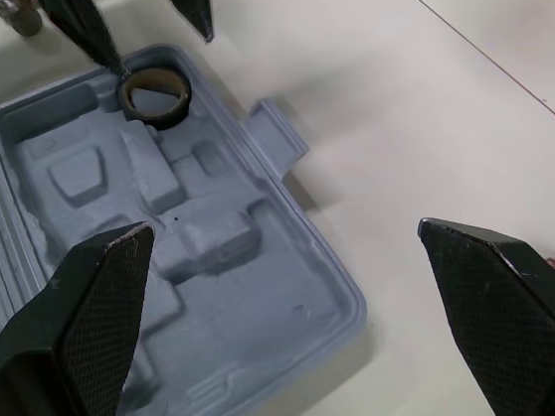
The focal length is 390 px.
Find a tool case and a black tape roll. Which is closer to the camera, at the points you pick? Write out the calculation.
Tool case: at (251, 298), depth ≈ 17.5 cm
Black tape roll: at (158, 79), depth ≈ 23.7 cm
Depths: 17.5 < 23.7
Closer: tool case
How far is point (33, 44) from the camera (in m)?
0.260
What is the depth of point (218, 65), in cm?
25.3
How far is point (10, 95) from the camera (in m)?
0.240
